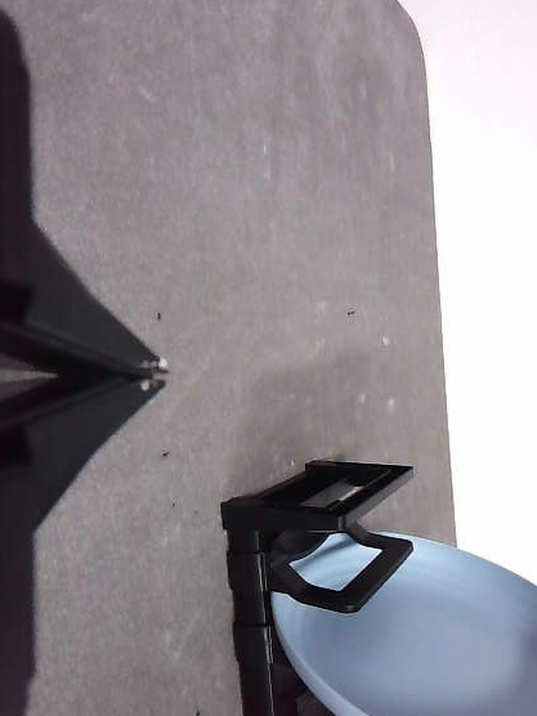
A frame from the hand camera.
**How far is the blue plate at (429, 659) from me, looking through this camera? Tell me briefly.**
344 mm or so.

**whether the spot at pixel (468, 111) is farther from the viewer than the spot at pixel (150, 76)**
Yes.

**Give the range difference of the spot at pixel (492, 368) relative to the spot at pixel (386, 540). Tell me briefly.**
About 322 mm further away.

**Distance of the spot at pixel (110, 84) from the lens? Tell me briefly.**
290 mm.

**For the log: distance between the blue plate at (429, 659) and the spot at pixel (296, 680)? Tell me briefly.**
Around 84 mm, point to point.

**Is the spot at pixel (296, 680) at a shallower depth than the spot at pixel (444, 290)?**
Yes.

